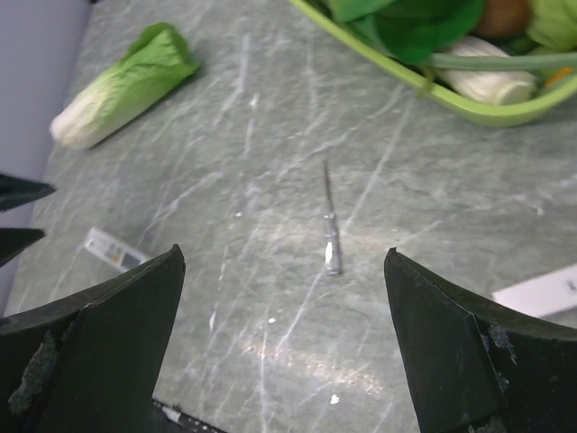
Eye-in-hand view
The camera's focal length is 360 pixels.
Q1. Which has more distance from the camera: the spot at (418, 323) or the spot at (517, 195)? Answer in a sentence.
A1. That would be the spot at (517, 195).

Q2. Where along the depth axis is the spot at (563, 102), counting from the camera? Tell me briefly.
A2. 322 millimetres from the camera.

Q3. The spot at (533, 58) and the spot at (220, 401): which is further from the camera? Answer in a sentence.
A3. It's the spot at (220, 401).

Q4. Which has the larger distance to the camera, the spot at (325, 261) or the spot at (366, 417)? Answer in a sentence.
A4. The spot at (325, 261) is further away.

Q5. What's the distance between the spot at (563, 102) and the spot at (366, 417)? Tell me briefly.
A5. Roughly 349 millimetres in a straight line.

